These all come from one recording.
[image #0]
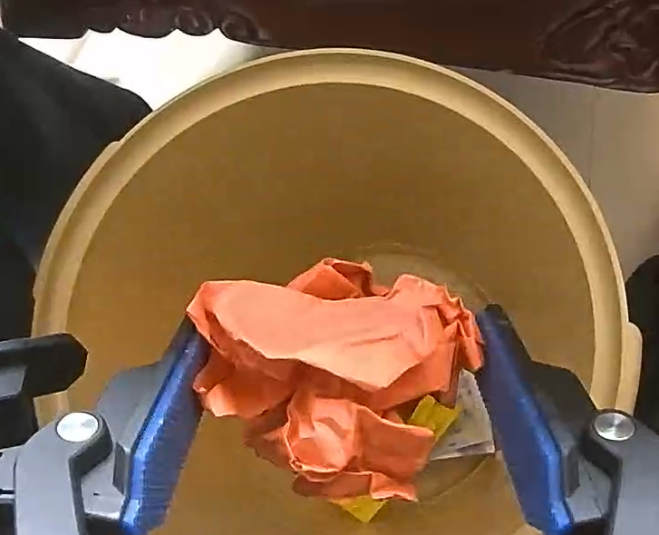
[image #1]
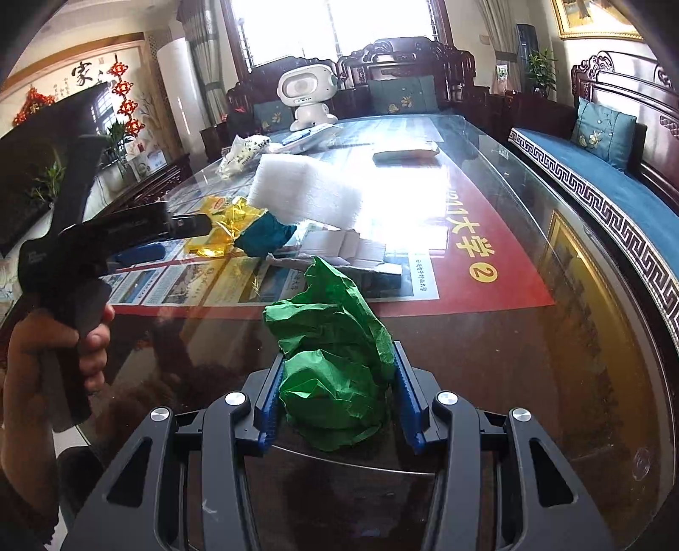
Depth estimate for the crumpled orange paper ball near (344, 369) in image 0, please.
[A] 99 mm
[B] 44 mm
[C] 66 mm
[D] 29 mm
A
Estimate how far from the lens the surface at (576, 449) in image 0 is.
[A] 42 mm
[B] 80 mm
B
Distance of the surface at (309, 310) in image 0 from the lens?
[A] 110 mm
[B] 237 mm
A
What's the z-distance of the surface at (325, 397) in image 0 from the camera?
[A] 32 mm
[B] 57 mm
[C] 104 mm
C
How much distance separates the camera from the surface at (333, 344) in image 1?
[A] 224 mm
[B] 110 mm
B
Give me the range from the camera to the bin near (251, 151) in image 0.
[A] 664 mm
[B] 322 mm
B
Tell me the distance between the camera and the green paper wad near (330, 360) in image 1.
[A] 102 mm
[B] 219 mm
A
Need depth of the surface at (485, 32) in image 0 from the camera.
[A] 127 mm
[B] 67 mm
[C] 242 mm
C
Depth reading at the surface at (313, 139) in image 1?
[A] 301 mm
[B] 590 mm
B
